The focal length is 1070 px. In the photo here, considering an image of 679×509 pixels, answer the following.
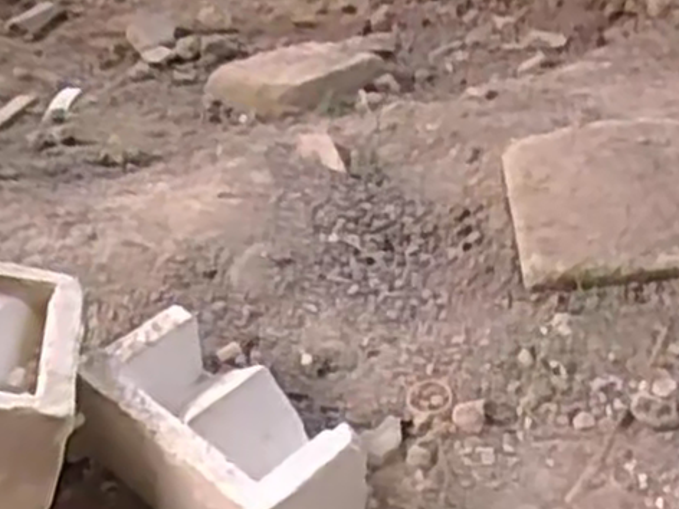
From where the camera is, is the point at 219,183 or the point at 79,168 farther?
the point at 79,168

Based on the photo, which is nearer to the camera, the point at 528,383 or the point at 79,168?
the point at 528,383

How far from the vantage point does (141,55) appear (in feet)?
5.586

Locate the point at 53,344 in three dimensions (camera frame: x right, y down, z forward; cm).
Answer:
(-20.0, 6.3, 77.2)

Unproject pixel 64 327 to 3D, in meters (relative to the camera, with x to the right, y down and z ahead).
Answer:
(-0.197, 0.052, 0.789)

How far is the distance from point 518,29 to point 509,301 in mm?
828

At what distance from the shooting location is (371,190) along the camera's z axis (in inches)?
43.35

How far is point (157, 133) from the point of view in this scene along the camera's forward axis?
4.771 feet

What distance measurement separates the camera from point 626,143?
99.2 centimetres

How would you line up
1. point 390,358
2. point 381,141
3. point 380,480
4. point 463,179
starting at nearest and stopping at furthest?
point 380,480, point 390,358, point 463,179, point 381,141

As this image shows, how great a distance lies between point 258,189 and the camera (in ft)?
3.590

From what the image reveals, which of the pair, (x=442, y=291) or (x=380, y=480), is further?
(x=442, y=291)

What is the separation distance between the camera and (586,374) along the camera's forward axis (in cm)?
86.4

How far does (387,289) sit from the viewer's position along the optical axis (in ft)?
3.195

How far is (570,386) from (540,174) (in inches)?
8.67

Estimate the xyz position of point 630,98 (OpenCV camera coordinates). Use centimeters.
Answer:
(33.1, -17.7, 118.7)

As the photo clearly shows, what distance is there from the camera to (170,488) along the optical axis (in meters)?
0.759

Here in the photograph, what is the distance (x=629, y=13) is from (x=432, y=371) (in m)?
0.820

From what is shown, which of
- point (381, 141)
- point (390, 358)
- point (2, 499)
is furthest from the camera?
point (381, 141)

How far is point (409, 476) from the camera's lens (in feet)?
2.663

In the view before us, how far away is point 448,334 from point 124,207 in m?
0.371

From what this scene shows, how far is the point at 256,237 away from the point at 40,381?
31.3 centimetres

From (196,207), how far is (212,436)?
34.4cm
